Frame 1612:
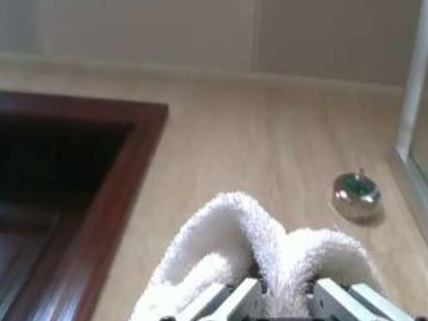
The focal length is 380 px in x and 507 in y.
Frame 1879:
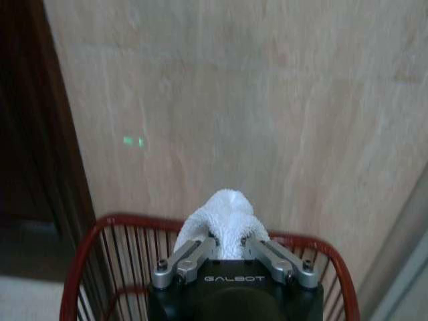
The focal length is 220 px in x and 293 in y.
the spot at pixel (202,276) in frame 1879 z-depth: 0.137 m
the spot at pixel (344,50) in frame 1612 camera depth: 1.038 m
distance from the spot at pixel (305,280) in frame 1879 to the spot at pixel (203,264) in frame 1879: 0.065 m
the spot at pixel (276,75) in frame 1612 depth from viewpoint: 1.089 m
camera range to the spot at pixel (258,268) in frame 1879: 0.144 m
